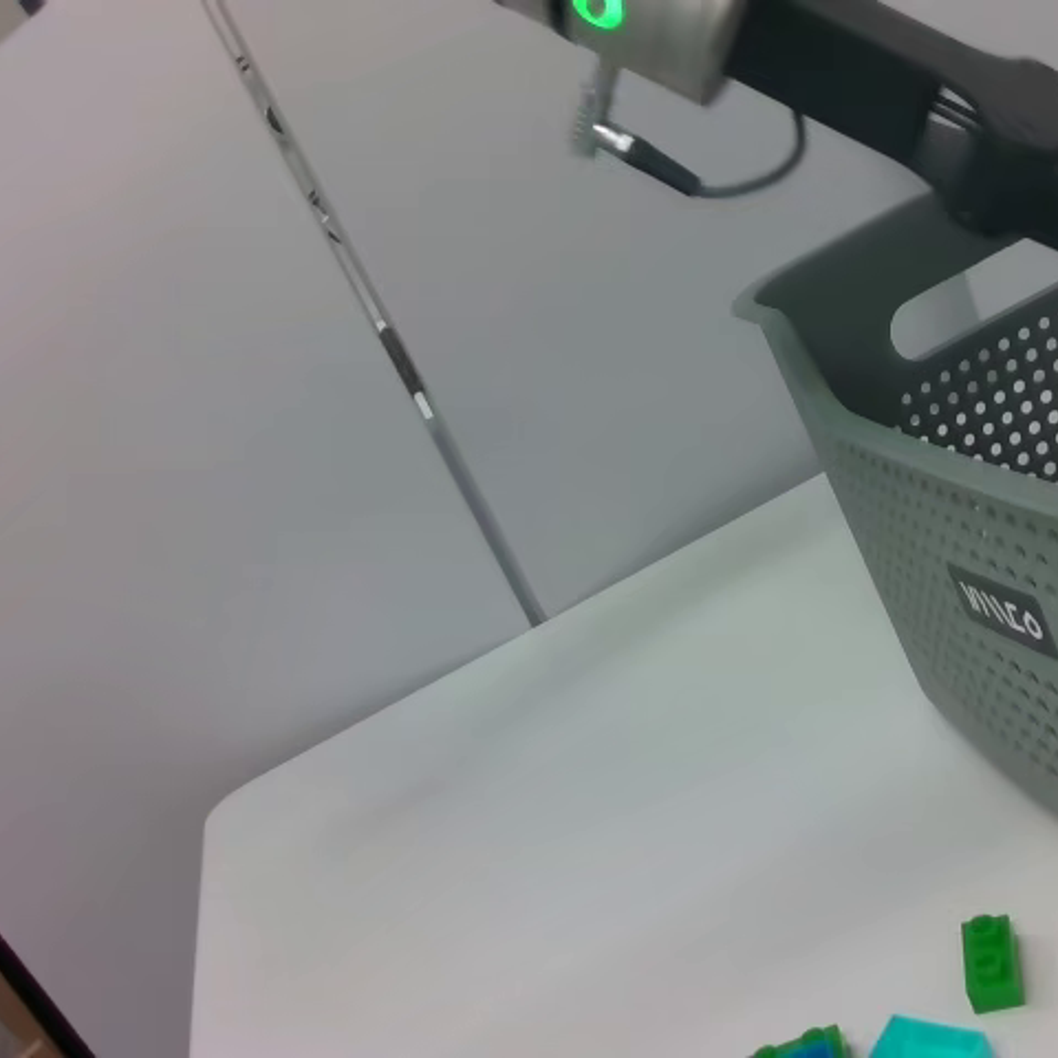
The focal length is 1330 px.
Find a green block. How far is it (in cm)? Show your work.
Location: (990, 942)
Endpoints: (986, 915), (997, 1009)
Size in the image = sqrt((997 - 986)^2 + (1009 - 915)^2) = 95 px
Physical size ≈ 3.1 cm
Depth = focal length * physical size / size in the image = 1330 * 3.1 / 95 = 43.4 cm
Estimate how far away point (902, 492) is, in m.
0.441
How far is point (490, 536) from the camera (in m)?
0.830
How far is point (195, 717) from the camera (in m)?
0.828
